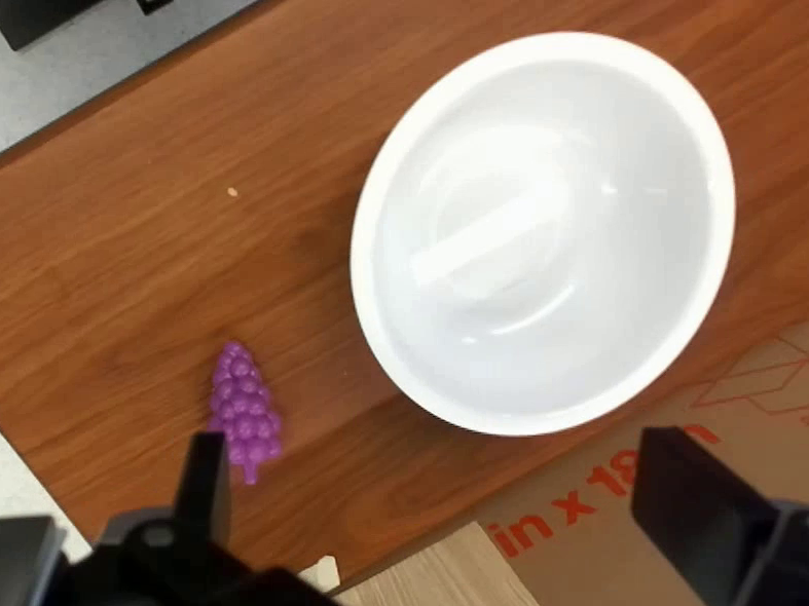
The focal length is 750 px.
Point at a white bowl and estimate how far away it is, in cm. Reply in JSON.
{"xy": [545, 214], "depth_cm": 44.5}
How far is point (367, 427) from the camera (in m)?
0.476
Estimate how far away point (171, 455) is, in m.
0.462
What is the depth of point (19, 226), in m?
0.405
